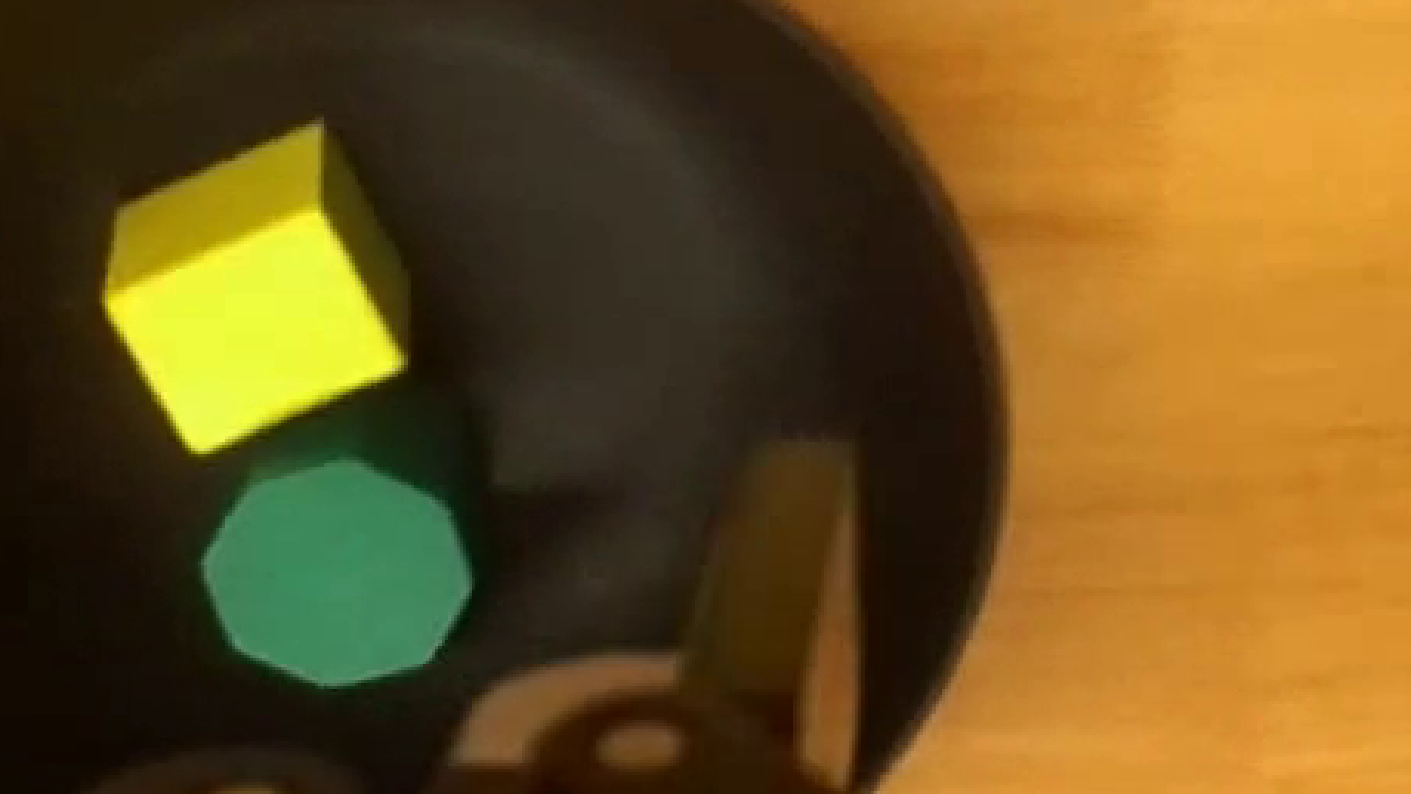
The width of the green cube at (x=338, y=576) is 4 cm.
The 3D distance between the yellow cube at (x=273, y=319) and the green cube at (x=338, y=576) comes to 5 cm.
